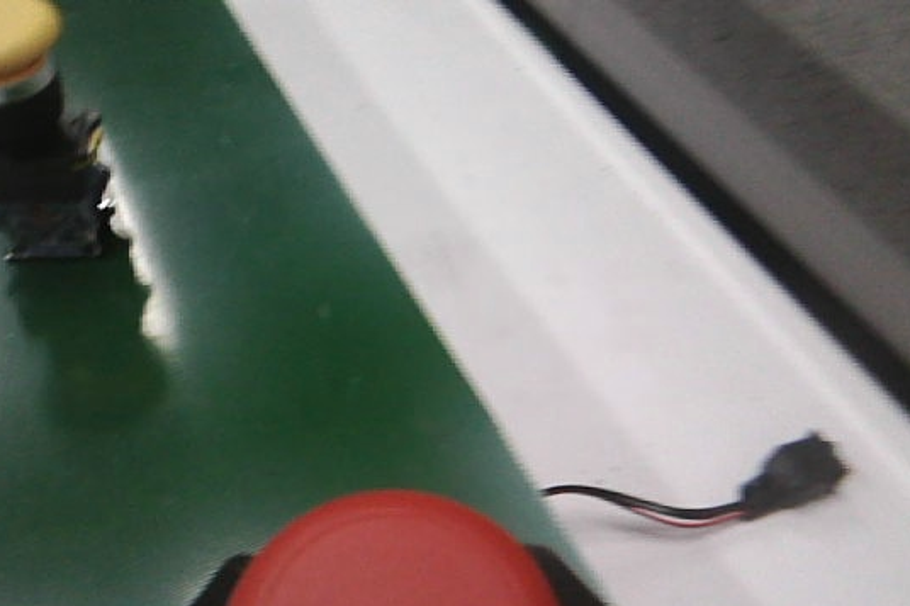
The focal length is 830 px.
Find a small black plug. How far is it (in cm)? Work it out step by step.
Pixel: (803, 471)
Edges: (778, 448), (800, 505)
Apparent size = √((800 - 778)² + (505 - 448)²) = 61 px
Real size ≈ 2.1 cm
Distance from the camera = focal length · real size / apparent size = 830 · 2.1 / 61 = 28.6 cm
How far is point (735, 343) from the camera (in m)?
0.351
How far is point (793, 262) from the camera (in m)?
0.368
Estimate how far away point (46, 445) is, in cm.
24.0
